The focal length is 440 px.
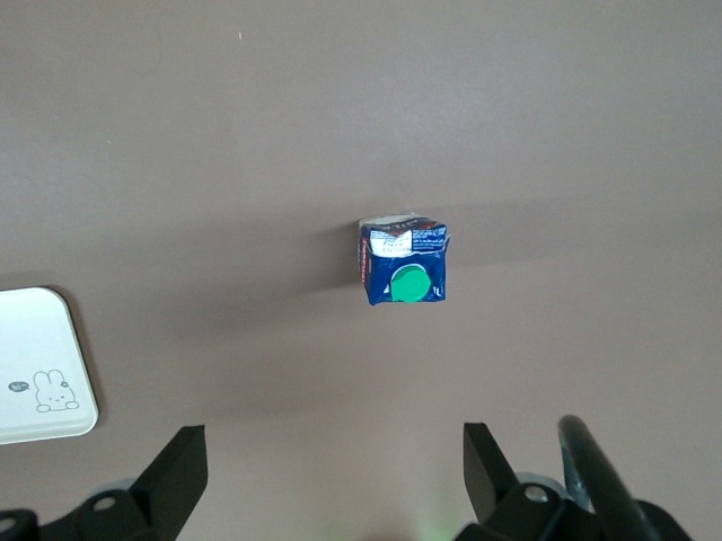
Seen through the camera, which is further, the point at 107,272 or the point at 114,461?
the point at 114,461

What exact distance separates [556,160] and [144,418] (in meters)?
0.658

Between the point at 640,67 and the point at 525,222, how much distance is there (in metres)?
0.220

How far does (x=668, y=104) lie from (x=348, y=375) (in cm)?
52.7

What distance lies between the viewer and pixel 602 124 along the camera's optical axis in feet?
1.719

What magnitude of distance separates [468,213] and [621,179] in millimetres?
194

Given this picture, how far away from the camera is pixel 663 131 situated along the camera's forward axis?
526 mm

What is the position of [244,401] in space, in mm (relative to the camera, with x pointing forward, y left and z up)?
(616, 169, -183)

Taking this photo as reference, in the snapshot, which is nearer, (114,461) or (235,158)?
(235,158)

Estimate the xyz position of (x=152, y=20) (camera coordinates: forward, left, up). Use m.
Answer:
(0.492, 0.240, 0.287)

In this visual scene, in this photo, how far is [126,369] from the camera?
602 millimetres

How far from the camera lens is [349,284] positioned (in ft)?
1.881

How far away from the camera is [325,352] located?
597mm

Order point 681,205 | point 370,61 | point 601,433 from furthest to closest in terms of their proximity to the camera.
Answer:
point 601,433 > point 681,205 > point 370,61

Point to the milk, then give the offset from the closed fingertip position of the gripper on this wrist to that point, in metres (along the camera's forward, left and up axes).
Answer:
[404, 263], offset (0.199, -0.044, 0.067)

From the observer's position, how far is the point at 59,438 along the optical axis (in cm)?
62.9

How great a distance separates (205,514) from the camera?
26.21 inches

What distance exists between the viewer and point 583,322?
0.589 meters
